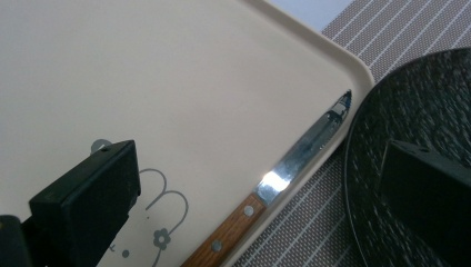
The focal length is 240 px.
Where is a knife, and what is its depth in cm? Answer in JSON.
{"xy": [210, 255], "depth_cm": 13.6}
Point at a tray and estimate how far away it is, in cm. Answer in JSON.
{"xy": [207, 79], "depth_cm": 19.1}
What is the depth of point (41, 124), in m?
0.185
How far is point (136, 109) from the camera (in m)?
0.185
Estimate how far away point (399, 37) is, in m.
0.200
